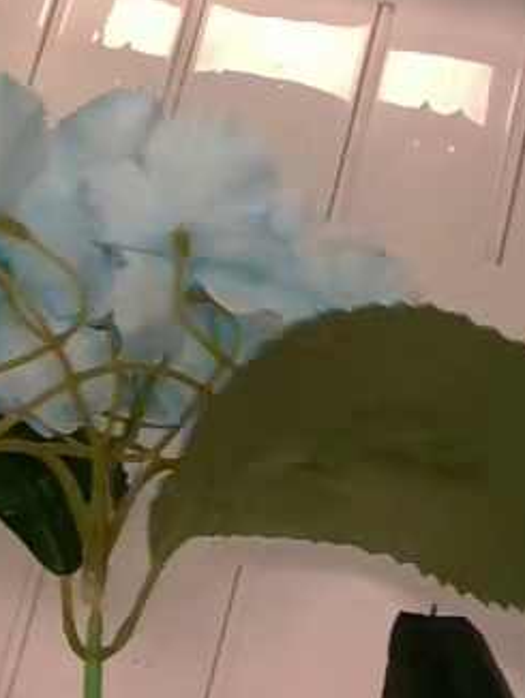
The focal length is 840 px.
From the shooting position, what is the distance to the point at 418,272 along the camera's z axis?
0.851 ft

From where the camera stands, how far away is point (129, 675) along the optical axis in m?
0.258

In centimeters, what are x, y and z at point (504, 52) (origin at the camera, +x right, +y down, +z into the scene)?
(7.6, -9.4, 26.2)

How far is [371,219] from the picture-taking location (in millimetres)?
260

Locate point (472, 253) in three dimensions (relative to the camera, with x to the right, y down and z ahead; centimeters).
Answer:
(6.3, -3.0, 26.0)

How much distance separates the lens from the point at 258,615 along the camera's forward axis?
25.8 cm

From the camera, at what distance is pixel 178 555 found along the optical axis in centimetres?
26.2

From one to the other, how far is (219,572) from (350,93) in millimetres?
153

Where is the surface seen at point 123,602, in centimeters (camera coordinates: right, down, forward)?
(-4.2, 7.5, 26.0)

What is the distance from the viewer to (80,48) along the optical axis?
27.1 centimetres

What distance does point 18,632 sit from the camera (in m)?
0.261

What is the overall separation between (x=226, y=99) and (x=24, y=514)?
14.2cm

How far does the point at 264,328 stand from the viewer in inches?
8.44

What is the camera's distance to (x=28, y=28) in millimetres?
271
